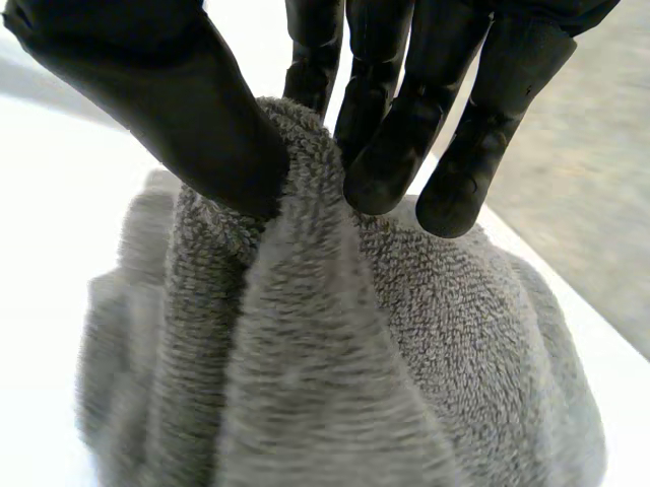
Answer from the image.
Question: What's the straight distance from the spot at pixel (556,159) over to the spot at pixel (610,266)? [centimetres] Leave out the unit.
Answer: 17.7

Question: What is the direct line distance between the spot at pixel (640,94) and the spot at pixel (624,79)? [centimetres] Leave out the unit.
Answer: 3.2

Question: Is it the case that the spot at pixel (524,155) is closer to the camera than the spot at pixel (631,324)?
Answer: No

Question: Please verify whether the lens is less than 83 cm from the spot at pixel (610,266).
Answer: Yes

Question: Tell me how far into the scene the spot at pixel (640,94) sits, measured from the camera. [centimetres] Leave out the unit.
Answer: 53.6

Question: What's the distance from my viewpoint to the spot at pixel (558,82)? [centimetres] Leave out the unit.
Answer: 61.7

